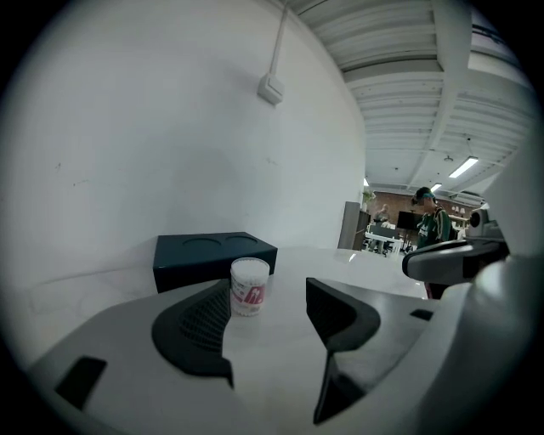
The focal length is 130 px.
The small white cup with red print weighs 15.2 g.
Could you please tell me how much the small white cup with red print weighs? 15.2 g
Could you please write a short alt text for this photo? A wide-angle view of a robot gripper near a small cup and a dark box on a white table.
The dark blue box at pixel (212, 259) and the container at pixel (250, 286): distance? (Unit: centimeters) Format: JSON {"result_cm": 8.4}
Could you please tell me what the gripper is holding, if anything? The gripper doesn't appear to be holding anything, as its jaws are open.
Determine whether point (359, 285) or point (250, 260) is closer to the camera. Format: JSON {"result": "point (250, 260)"}
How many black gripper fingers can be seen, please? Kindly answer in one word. Two
